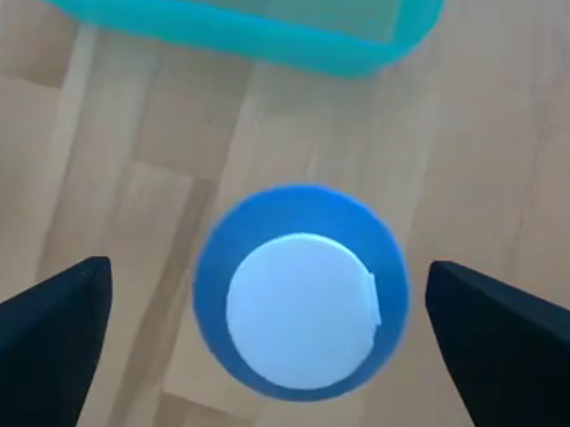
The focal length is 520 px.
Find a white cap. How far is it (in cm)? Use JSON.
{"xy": [301, 315], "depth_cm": 9.1}
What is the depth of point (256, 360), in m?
0.09
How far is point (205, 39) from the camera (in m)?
0.25
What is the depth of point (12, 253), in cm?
27.0
